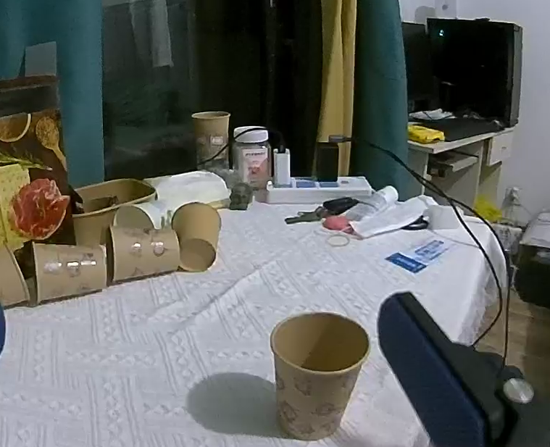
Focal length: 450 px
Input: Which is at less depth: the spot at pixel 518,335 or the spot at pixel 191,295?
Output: The spot at pixel 191,295.
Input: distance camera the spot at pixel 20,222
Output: Around 49.5 cm.
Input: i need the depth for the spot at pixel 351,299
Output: Around 52.0 cm.
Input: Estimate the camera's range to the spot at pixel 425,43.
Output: Around 173.6 cm.
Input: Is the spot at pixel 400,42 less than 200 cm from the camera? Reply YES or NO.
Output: YES.
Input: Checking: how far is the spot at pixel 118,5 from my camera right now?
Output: Around 141.6 cm.
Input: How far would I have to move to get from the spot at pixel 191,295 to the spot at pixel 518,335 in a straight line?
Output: Around 160.0 cm.
